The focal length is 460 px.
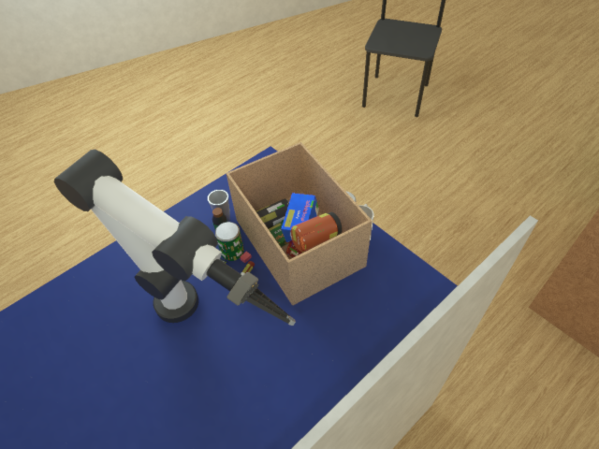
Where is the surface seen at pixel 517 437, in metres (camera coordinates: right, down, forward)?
(0.896, 0.877, 1.891)

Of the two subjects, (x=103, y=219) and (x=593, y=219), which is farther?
(x=593, y=219)

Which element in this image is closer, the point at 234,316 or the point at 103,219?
the point at 103,219

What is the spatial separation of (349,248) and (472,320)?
379 millimetres

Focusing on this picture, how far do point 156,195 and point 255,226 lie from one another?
170.7cm

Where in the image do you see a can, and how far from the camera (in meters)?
(229, 241), 1.357 meters

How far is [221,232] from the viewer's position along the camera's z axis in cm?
137.1

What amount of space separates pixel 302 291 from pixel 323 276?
72 mm

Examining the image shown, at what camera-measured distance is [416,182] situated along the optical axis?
110.94 inches

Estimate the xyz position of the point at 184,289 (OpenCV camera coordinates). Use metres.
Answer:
(-0.325, 0.185, 1.302)

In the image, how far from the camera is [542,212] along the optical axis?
263.2cm

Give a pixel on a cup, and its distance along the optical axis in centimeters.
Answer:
(219, 198), 150.8 centimeters

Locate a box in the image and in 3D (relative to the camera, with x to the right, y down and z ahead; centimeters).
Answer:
(299, 212), at (-0.1, -3.4, 133.1)

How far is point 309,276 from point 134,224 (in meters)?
0.50

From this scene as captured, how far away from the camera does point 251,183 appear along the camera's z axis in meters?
1.45

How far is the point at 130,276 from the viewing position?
1.42m

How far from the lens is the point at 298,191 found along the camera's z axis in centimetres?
159.8

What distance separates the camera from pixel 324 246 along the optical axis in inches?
47.12

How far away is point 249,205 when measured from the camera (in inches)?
50.69

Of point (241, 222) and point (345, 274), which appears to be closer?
point (345, 274)
